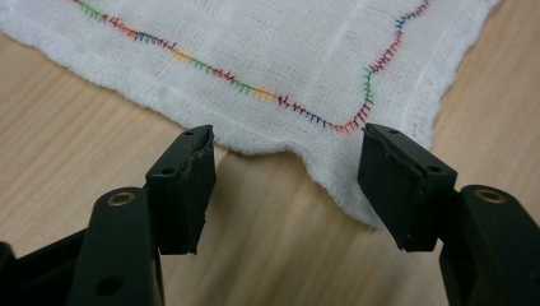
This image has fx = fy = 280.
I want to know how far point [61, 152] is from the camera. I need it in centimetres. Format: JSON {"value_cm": 11.1}
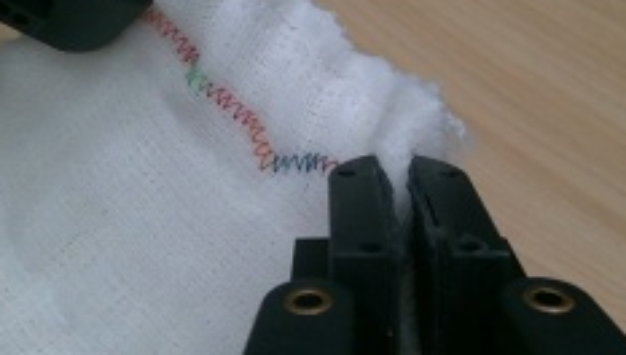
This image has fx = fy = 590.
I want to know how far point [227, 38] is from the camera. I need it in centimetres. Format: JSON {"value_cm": 11.9}
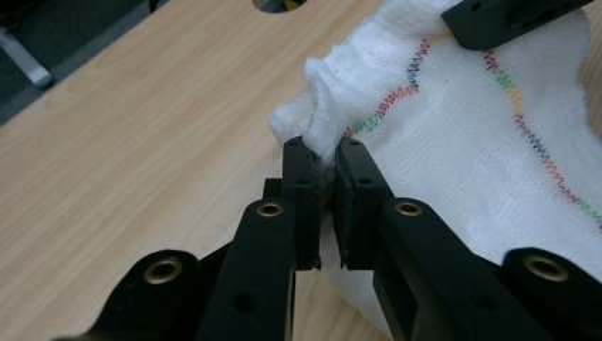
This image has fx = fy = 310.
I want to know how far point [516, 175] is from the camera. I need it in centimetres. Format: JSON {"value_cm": 11.2}
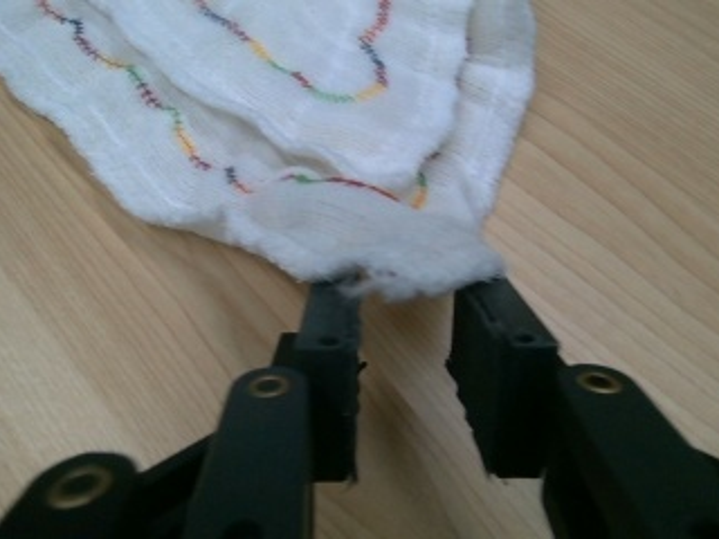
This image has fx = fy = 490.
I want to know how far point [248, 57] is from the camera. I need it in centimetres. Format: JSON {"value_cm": 16.5}
